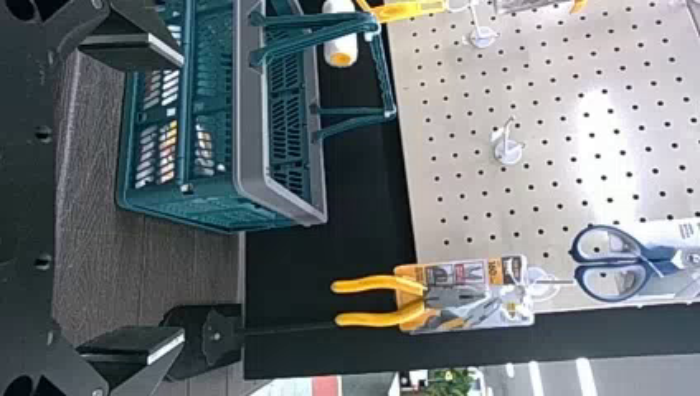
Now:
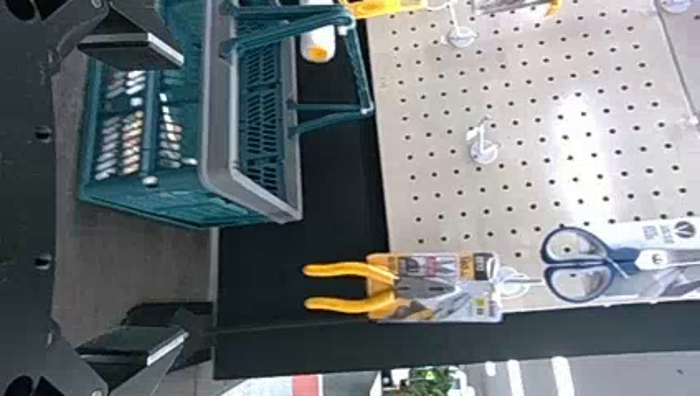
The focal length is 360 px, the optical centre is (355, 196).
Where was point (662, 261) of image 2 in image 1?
[698, 260]
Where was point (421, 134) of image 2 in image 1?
[445, 135]
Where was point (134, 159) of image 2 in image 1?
[170, 167]
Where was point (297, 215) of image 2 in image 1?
[323, 217]
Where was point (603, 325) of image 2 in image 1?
[636, 326]
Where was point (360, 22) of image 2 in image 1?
[383, 26]
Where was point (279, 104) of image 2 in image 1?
[303, 109]
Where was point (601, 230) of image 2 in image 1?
[632, 228]
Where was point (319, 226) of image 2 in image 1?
[345, 229]
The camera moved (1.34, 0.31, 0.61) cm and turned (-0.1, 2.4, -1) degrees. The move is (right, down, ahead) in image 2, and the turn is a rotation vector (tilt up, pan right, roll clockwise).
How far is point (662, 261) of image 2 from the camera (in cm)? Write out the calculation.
Match in image 1: (698, 260)
Lens distortion: small
Corrected for the turn = (698, 260) rotated by (0.1, -2.4, 1) degrees = (669, 263)
Shift in x = 669 - 662 = 7 px, too small to triangulate
Depth by eye ~ 34.1 cm
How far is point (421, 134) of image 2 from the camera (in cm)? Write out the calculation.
Match in image 1: (445, 135)
Lens distortion: small
Corrected for the turn = (445, 135) rotated by (0.1, -2.4, 1) degrees = (430, 136)
Shift in x = 430 - 421 = 9 px, too small to triangulate
Depth by eye ~ 49.8 cm
